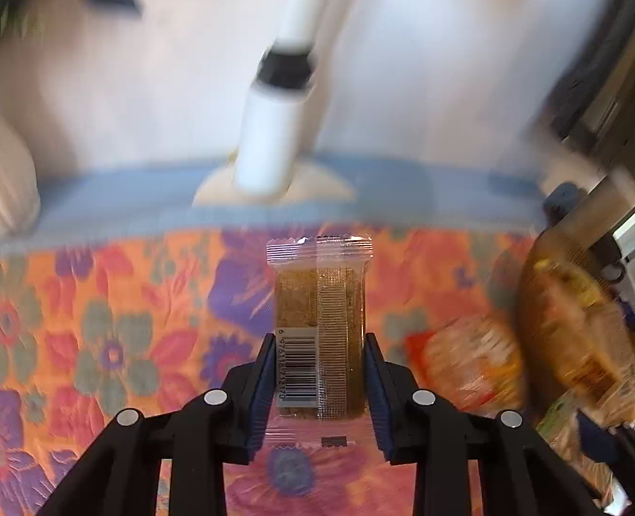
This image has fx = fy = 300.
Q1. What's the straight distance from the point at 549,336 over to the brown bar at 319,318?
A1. I get 22 cm.

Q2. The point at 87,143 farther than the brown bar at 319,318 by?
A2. Close to 9 cm.

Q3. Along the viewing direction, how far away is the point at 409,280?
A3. I'd say 24 cm.

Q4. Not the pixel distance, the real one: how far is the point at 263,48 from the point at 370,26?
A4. That's roughly 10 cm.

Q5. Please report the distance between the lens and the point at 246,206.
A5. About 22 cm from the camera.

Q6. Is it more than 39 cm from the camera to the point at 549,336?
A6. No

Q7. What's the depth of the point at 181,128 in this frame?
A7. That's 24 cm.

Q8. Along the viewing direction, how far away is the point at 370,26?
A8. 20 cm.

